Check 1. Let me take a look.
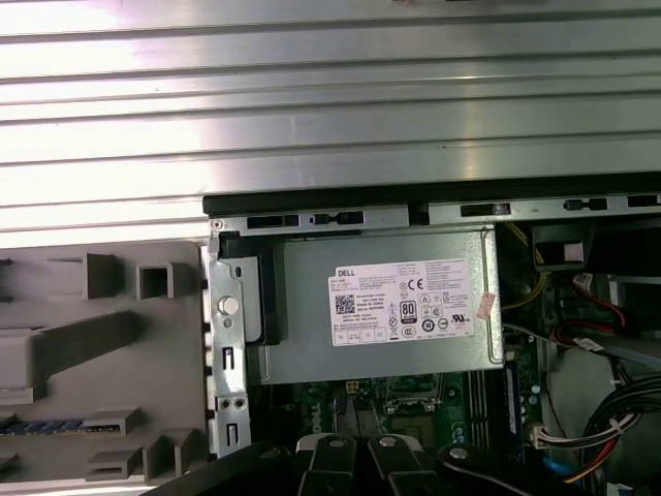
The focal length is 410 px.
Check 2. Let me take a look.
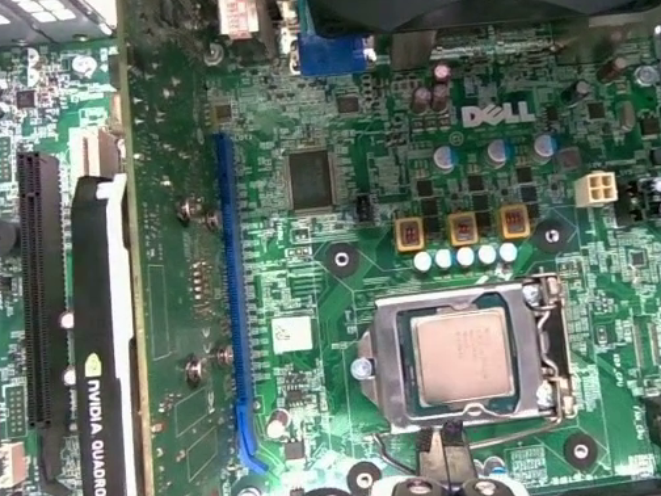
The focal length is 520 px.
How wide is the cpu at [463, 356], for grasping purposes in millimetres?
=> 32 millimeters.
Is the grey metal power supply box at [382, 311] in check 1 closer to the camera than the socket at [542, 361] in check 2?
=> Nope.
